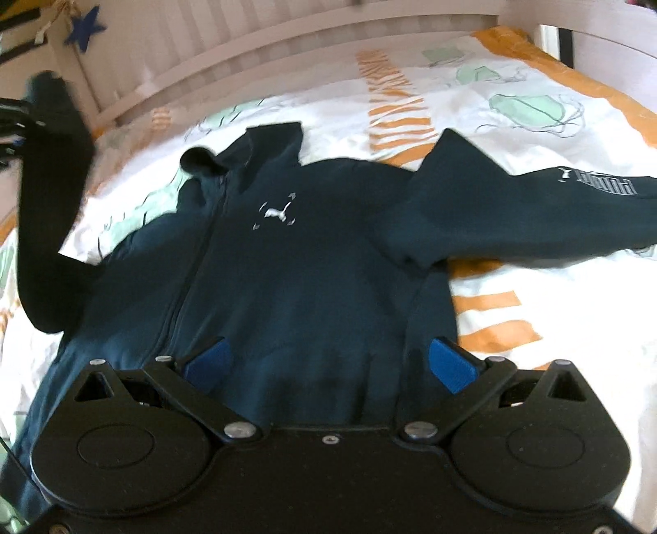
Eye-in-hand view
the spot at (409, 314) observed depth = 18.0 centimetres.
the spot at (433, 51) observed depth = 70.9 centimetres.
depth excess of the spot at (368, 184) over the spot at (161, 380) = 21.6 centimetres.
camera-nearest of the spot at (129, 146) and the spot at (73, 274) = The spot at (73, 274).
